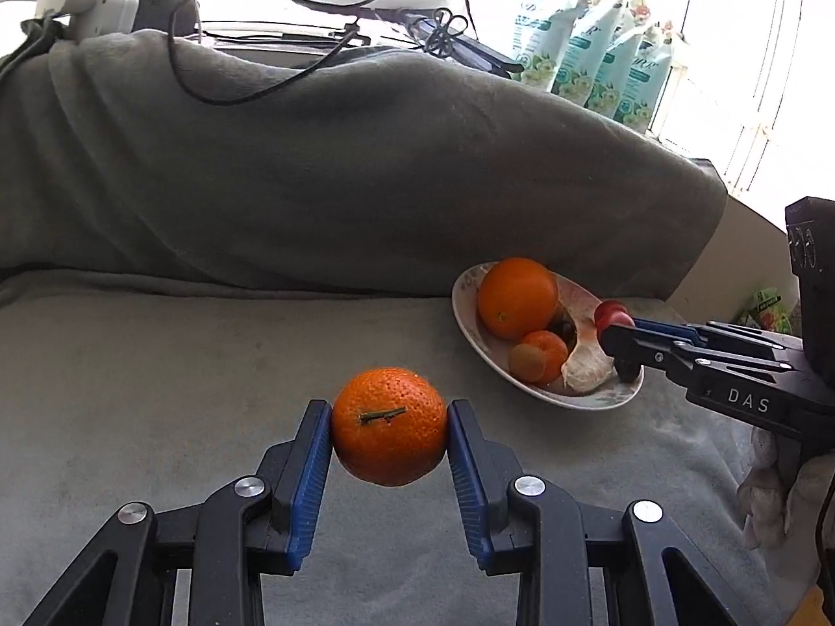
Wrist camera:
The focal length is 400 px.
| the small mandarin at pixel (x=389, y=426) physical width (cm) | 3.2 |
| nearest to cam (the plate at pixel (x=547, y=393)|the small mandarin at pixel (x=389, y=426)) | small mandarin |
